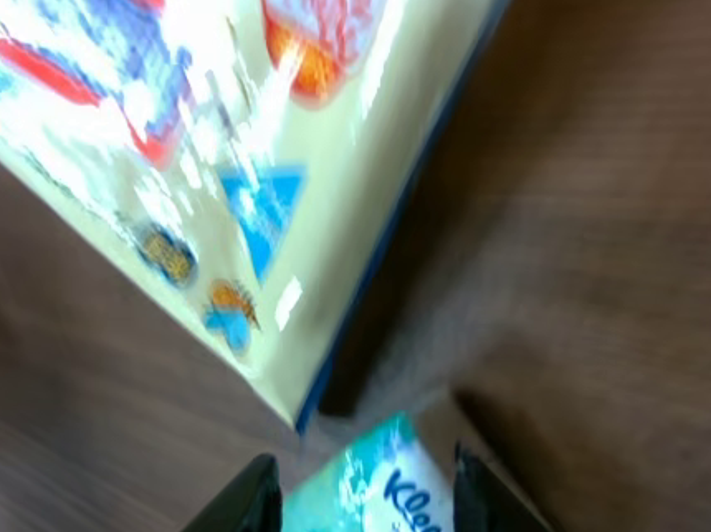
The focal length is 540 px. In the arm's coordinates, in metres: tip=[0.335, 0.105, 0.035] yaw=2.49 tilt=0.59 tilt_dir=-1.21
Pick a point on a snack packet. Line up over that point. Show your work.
Snack packet: at (212, 116)
Spot straight below the gripper: (460, 400)
Gap right in the image ~ -0.054 m
Gap up in the image ~ 0.069 m
Image right, in the arm's axes = (cos(yaw), sin(yaw)) = (cos(2.49), sin(2.49)) = (-0.795, 0.606)
Image up, in the arm's axes = (-sin(yaw), cos(yaw)) = (-0.606, -0.795)
Move = gap right * image right + gap up * image up = -0.054 * (-0.795, 0.606) + 0.069 * (-0.606, -0.795) = (0.001, -0.088) m
Goal = tip + move = (0.335, 0.105) + (0.001, -0.088) = (0.336, 0.017) m
Distance to move = sqrt(0.001**2 + (-0.088)**2) = 0.088 m
Lined up already (within 0.02 m)? 0.088 >= 0.02, so no
